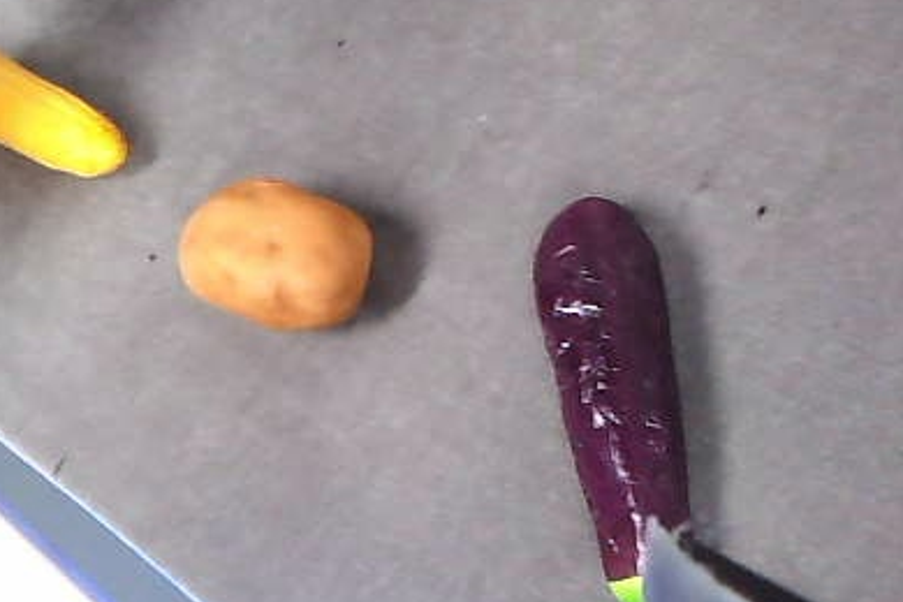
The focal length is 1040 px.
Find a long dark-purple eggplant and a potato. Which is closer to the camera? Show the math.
Long dark-purple eggplant: pixel (598, 279), depth ≈ 38.0 cm
Potato: pixel (274, 251), depth ≈ 42.7 cm
Depths: 38.0 < 42.7
Closer to the camera: long dark-purple eggplant
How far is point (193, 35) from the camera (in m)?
0.554
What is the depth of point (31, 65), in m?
0.601
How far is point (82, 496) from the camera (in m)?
0.494
